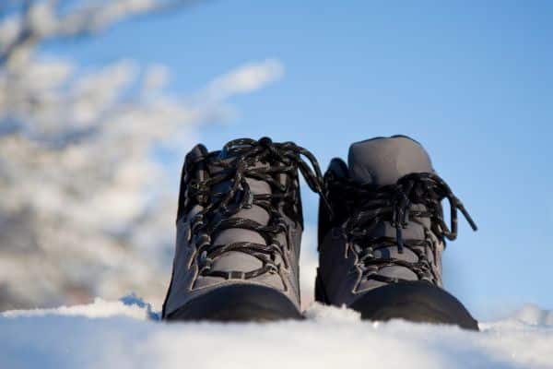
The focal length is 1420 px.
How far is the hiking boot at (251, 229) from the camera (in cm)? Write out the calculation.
Opposite edges: (242, 138), (242, 321)
Physical size ≈ 15.6 cm
Apparent size = 321 - 138 = 183 px
Distance from the camera = focal length * physical size / apparent size = 1420 * 15.6 / 183 = 121.0 cm
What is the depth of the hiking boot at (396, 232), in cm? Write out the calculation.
Opposite edges: (399, 135), (399, 319)
Physical size ≈ 16.1 cm
Apparent size = 319 - 135 = 184 px
Distance from the camera = focal length * physical size / apparent size = 1420 * 16.1 / 184 = 124.3 cm
